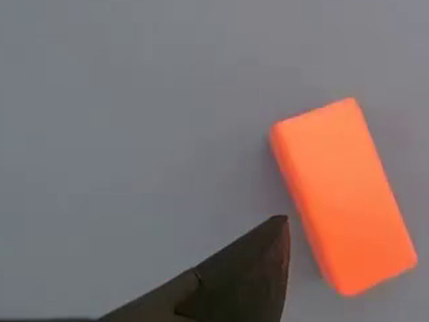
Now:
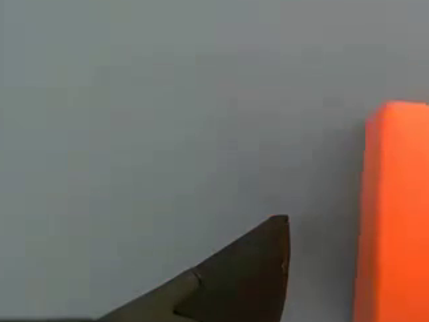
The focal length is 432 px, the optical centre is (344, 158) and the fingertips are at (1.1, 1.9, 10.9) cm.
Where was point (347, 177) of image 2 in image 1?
[265, 188]
